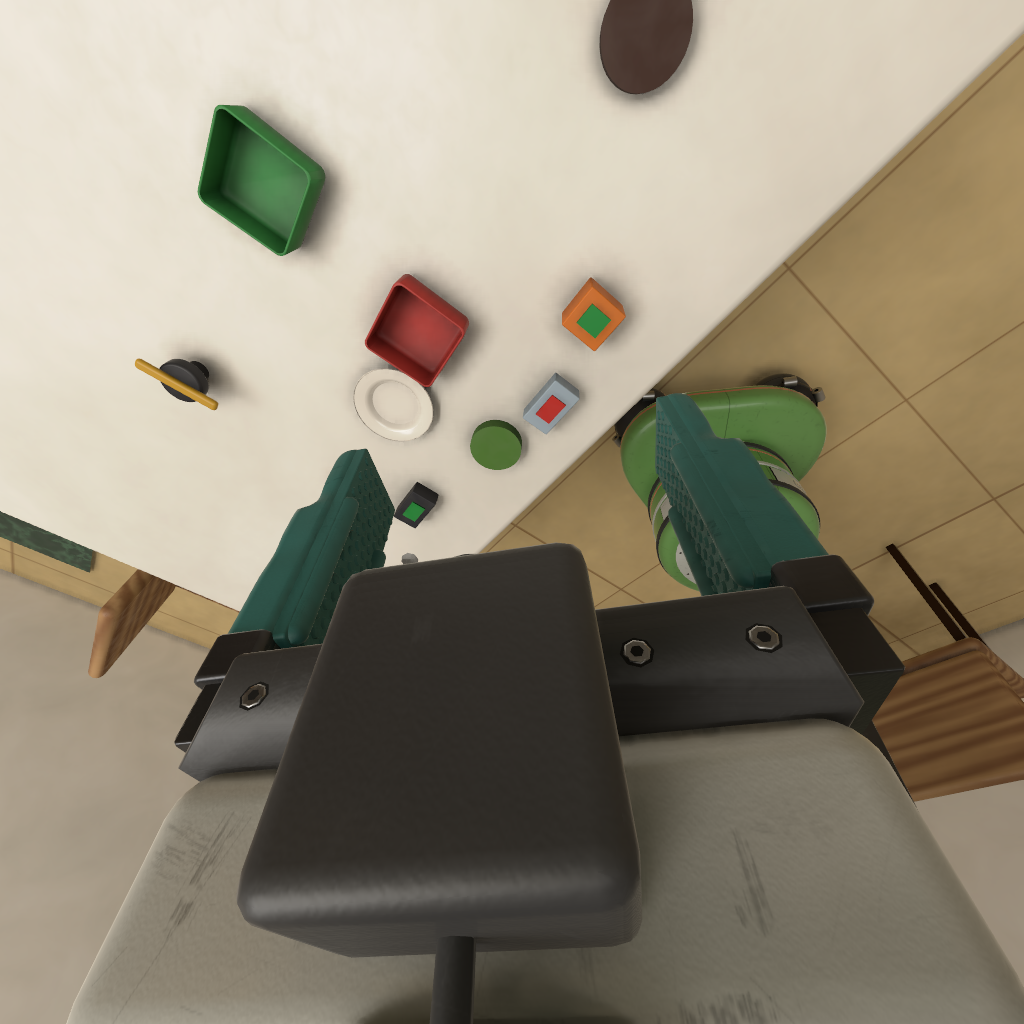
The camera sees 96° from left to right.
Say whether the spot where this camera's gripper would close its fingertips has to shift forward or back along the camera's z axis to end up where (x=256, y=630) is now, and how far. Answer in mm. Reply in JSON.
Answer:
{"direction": "back", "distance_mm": 61}

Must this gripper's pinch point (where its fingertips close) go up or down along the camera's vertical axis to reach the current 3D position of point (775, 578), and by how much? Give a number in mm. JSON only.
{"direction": "down", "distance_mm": 31}

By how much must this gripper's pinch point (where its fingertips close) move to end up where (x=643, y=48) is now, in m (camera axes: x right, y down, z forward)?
(0.119, -0.403, 0.258)

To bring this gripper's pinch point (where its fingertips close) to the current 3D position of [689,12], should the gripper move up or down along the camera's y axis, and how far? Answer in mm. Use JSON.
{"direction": "up", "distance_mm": 418}

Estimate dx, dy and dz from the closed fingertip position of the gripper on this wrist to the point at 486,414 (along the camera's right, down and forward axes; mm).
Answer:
(-40, -130, 538)

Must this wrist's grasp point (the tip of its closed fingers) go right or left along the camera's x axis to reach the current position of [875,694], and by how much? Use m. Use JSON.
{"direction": "right", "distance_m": 0.057}

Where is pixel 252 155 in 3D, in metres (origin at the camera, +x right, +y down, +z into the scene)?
(-0.287, -0.395, 0.506)

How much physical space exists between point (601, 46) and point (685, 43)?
0.075 meters

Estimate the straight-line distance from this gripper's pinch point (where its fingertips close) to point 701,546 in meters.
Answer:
0.068

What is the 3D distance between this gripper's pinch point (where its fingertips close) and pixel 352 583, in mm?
105

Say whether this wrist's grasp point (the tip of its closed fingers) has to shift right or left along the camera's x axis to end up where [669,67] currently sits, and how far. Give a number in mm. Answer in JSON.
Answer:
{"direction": "right", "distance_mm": 145}

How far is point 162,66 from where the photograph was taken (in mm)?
466

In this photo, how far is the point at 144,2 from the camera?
43.7 cm

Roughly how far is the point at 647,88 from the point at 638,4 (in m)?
0.057

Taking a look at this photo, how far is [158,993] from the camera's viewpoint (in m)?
0.047

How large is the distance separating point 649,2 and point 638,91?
0.057 meters

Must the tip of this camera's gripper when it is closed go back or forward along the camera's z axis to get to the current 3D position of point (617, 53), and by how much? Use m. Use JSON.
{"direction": "forward", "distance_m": 0.262}

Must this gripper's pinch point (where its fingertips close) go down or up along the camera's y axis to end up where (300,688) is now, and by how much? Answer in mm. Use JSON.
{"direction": "down", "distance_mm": 47}

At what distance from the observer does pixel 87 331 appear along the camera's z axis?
66.2 centimetres

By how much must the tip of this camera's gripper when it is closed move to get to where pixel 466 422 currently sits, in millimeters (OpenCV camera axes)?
(-71, -120, 550)
